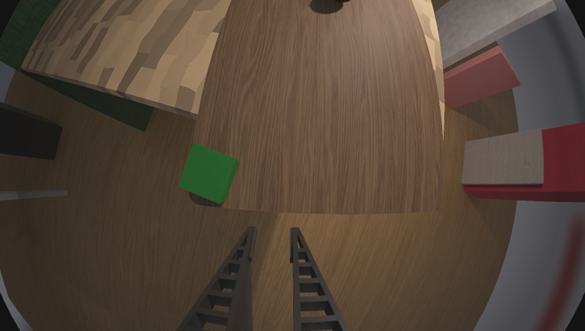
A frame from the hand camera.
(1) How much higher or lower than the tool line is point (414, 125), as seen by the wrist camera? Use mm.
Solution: 25 up
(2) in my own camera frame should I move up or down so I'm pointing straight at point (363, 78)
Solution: up
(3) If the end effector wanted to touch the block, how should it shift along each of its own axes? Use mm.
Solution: 62 left, 8 up and 57 forward
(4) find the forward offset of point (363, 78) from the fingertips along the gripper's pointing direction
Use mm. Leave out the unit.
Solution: 189
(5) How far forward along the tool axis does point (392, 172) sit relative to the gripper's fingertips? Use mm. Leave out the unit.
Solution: 128
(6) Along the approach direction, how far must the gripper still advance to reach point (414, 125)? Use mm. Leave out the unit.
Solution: 173
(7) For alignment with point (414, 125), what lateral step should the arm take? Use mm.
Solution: 200 right
